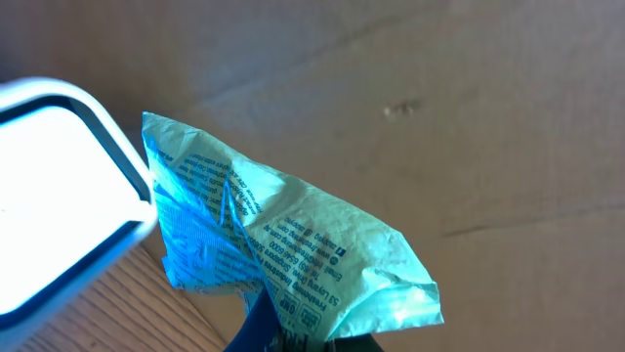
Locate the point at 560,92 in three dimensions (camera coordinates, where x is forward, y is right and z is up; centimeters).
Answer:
(15.8, 12.6, 4.1)

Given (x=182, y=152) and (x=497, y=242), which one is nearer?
(x=182, y=152)

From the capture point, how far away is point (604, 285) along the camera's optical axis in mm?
214

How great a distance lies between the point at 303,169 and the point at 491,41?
0.124m

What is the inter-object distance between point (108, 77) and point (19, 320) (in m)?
0.140

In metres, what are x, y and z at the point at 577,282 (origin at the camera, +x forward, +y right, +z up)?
(0.216, 0.184, -0.074)

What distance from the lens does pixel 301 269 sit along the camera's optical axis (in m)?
0.074

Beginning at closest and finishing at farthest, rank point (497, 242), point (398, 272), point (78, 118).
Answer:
point (398, 272) → point (78, 118) → point (497, 242)

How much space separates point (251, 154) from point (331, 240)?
0.467 ft

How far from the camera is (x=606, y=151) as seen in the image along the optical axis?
169 mm

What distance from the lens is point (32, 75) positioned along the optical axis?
0.205 meters

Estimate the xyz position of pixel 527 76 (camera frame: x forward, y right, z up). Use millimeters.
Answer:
(157, 109, 49)

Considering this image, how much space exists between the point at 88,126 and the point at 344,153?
5.30 inches

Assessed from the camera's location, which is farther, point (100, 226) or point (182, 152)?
point (100, 226)

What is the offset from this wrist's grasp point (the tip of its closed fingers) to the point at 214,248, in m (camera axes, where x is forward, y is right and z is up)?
(0.005, -0.030, 0.011)

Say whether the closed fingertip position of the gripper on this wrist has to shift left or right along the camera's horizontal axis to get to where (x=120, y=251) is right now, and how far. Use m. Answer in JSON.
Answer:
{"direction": "left", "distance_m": 0.091}

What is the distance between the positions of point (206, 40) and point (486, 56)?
0.485 feet

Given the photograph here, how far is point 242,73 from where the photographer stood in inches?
7.18

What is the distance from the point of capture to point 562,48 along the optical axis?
14.9cm

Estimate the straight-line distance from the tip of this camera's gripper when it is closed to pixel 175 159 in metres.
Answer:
0.060

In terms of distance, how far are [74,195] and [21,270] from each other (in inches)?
1.34

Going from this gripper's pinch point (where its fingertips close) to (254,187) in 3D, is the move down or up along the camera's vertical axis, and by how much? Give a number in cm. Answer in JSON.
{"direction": "up", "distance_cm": 3.1}

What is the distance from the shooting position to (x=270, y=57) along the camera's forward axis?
0.175 m

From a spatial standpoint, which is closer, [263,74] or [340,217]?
[340,217]

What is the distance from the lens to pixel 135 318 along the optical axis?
0.757 feet

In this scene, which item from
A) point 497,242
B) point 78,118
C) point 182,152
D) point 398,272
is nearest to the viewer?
point 398,272

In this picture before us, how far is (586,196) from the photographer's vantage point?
7.24 inches
